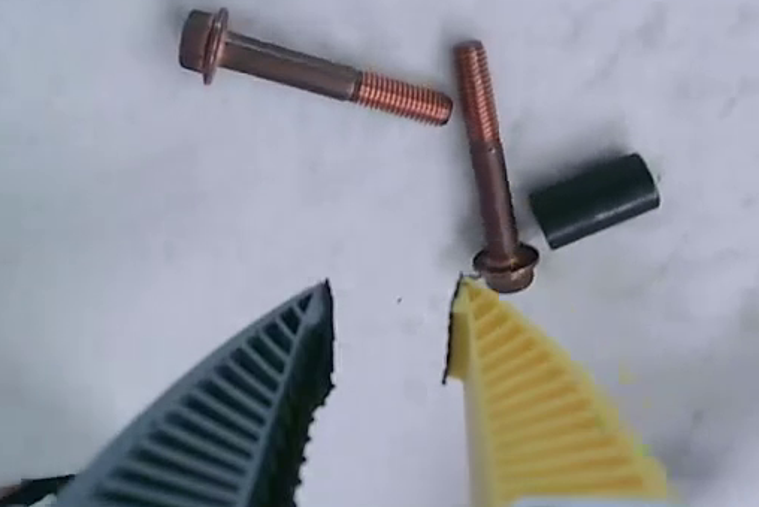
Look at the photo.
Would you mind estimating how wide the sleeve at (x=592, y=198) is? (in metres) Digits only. 0.02
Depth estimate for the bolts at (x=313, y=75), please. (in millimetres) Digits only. 188
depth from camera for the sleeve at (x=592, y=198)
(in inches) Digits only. 8
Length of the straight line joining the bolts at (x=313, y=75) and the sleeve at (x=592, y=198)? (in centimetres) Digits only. 9
